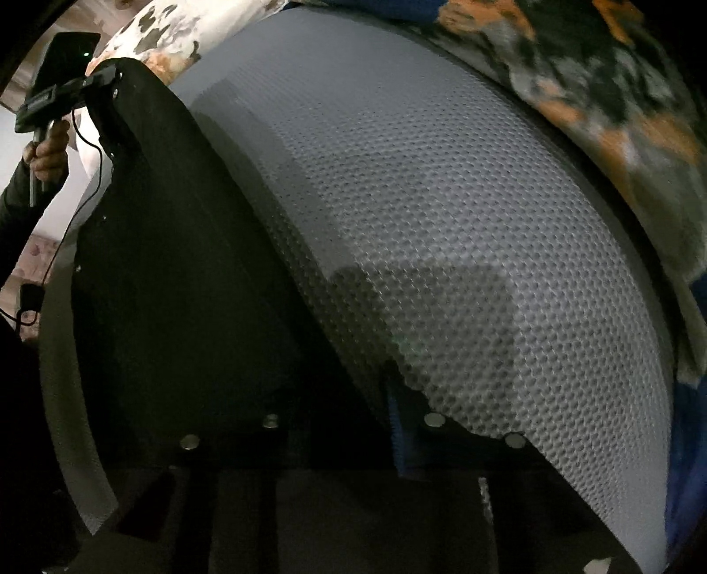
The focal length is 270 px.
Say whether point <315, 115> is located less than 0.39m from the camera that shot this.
Yes.
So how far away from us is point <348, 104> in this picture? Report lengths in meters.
That's 0.152m.
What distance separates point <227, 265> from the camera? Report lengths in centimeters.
14.0cm from the camera.
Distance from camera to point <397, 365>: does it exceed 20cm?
No.
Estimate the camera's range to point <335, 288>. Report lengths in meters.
Roughly 0.133m.
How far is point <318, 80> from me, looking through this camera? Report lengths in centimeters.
16.3cm or so.
